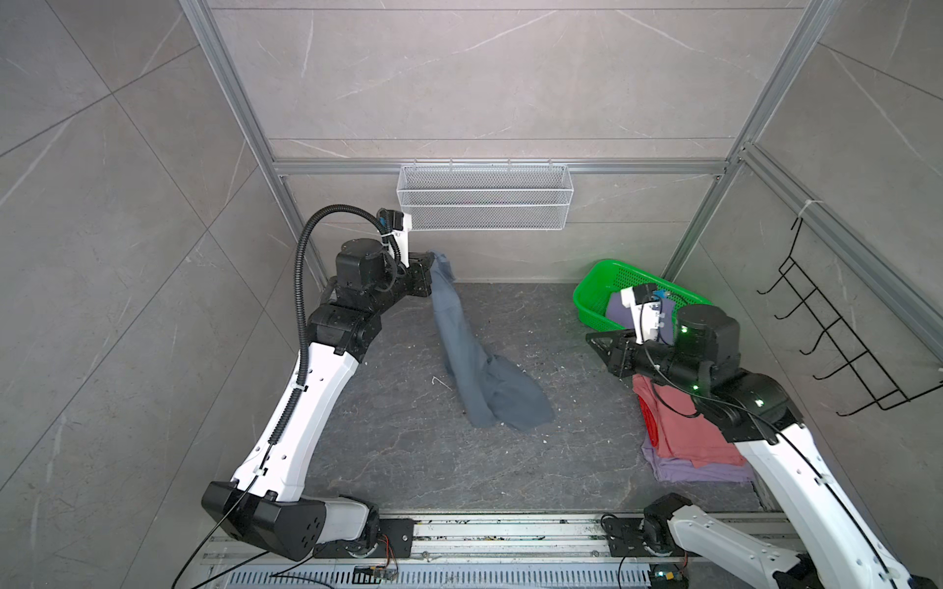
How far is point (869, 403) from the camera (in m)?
0.611
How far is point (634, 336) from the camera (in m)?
0.550
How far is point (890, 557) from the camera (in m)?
0.370
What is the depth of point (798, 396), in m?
0.773
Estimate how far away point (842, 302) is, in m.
0.678
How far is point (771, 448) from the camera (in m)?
0.403
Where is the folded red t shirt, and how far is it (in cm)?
(647, 411), 88.8 cm
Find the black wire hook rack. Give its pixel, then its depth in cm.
(885, 392), 59.4 cm
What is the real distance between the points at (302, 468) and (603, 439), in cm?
70.9
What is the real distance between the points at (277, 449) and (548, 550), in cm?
60.9
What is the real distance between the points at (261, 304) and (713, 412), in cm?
98.8
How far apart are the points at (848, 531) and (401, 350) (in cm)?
93.1
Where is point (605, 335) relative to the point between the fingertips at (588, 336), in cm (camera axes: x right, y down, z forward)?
1.3, -0.6, -5.4
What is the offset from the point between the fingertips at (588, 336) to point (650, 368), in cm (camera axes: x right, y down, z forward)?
5.7, 4.0, -11.6
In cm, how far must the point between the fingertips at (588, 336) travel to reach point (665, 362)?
14.8
